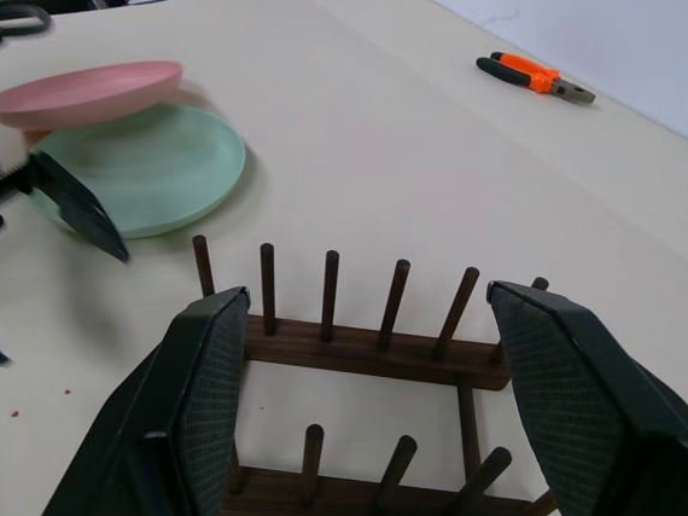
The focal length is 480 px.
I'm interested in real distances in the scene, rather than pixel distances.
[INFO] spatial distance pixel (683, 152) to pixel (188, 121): 533 millimetres
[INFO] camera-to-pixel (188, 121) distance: 460 millimetres
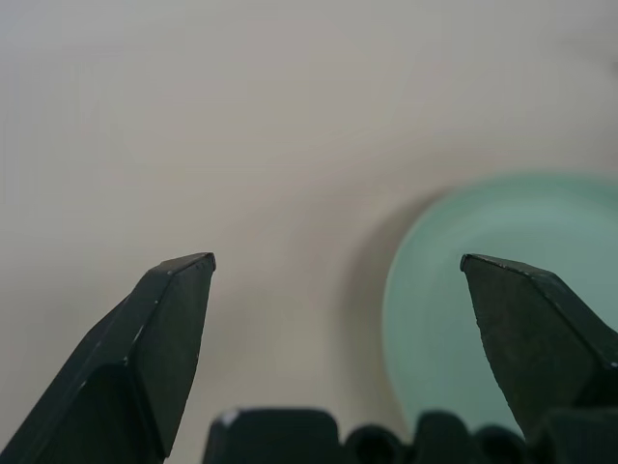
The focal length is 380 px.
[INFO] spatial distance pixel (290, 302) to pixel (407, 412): 71 millimetres
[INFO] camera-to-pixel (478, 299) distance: 96 millimetres
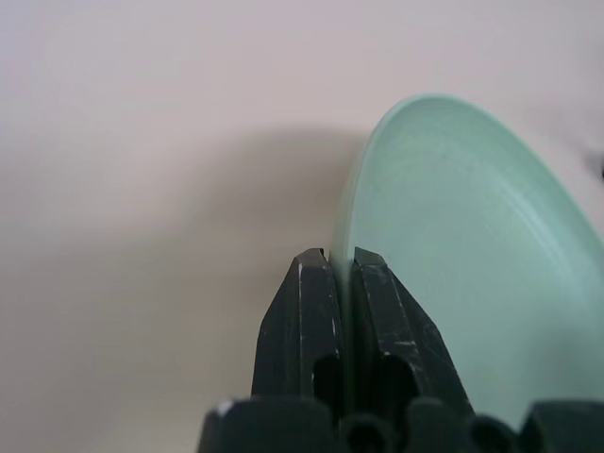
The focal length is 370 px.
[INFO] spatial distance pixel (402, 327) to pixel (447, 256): 104 millimetres
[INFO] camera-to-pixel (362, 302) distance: 72 millimetres
